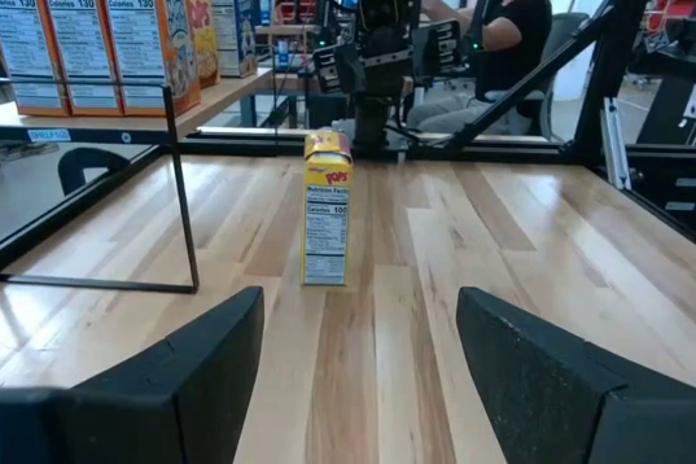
The side of the gripper that the thin black metal post @ (x=167, y=92) is on is the left.
The orange box @ (x=148, y=18) lies to the gripper's left.
Relative to the camera, the thin black metal post @ (x=167, y=92) sits at a depth of 30.5 cm.
The axial distance from the jaws to the orange box @ (x=148, y=18) is 25.1 cm.
